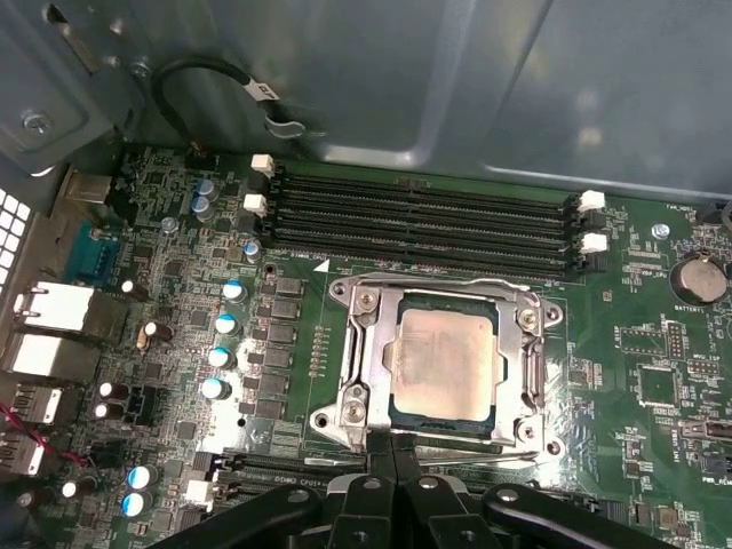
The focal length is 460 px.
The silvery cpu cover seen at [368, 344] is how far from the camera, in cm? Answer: About 18.8 cm from the camera.
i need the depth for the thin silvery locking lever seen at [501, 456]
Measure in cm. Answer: Roughly 17.8 cm.
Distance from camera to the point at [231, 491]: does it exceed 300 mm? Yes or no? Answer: No
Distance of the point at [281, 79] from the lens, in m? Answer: About 0.176 m from the camera.
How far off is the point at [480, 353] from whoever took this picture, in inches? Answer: Maybe 7.3 in.
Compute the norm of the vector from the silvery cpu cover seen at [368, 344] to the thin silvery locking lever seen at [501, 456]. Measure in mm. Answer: Roughly 68 mm in a straight line.
